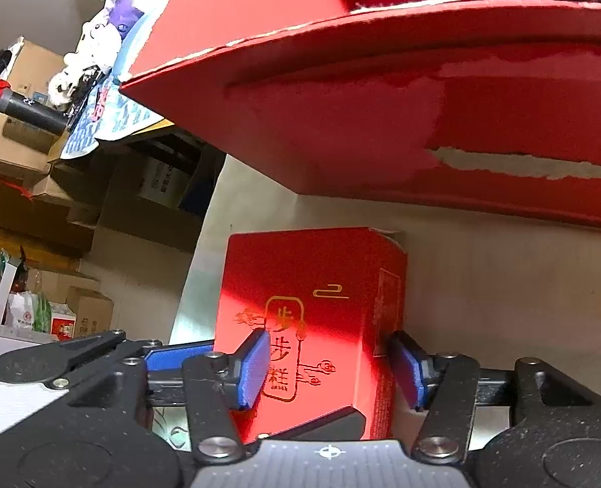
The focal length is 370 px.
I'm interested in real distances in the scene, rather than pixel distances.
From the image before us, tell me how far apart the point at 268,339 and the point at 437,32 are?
0.129m

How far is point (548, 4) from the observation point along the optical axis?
41mm

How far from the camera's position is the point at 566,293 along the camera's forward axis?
0.132 m

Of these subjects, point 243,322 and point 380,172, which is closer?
point 380,172

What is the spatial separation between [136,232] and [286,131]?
120.5cm

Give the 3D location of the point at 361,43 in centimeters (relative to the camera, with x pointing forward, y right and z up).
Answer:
(7.1, 1.2, 4.3)

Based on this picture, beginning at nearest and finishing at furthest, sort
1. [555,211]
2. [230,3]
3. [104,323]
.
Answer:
[555,211], [230,3], [104,323]

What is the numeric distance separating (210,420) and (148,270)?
68.72 inches

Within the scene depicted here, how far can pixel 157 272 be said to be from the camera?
161.2 cm

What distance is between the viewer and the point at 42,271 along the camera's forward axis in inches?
69.49

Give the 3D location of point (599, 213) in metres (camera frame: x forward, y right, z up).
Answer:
(0.112, 0.116, 0.012)

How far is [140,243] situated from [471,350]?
183.9cm

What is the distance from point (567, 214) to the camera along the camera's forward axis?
0.126 m

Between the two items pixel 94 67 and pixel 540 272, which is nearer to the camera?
pixel 540 272

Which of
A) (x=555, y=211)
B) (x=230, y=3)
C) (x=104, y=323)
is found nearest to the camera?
(x=555, y=211)

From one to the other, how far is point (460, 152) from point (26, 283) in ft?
7.552

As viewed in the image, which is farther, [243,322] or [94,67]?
[94,67]

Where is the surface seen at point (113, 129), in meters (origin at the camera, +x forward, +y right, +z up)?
(0.505, -0.289, 0.173)

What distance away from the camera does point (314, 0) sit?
21.2cm

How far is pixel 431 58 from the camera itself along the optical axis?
68mm

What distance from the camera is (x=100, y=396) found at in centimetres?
7.3

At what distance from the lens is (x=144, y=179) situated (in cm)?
117.8

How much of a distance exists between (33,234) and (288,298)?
2.420 meters
